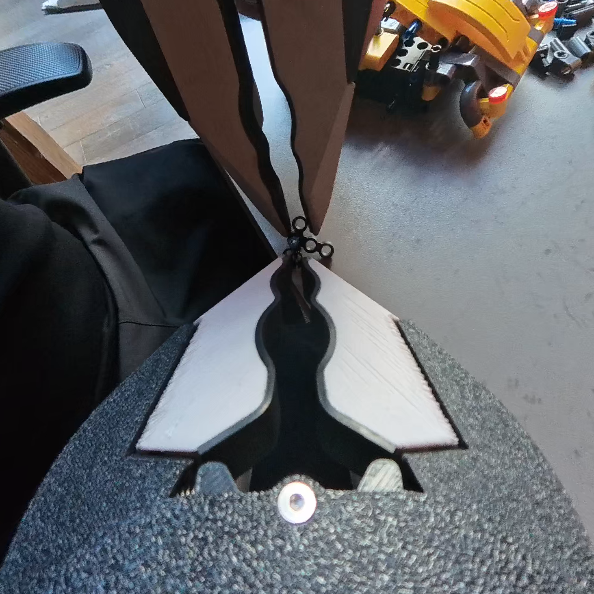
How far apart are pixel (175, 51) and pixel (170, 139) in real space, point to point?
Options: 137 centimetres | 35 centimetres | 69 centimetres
137 centimetres
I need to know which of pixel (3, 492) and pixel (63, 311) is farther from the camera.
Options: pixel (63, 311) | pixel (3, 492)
pixel (63, 311)
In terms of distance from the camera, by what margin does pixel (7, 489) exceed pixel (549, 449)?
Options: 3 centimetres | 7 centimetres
7 centimetres
